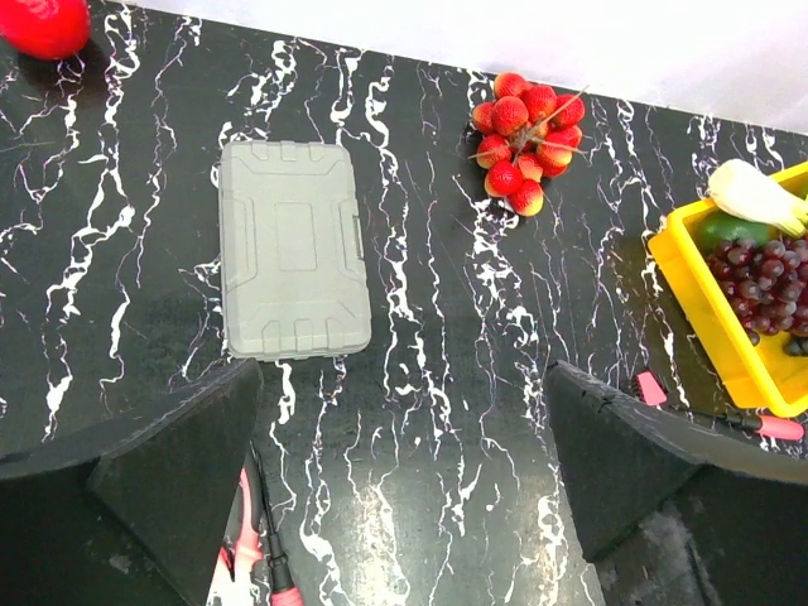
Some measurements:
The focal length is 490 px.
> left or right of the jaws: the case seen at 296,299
Left
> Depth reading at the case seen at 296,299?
41.1 centimetres
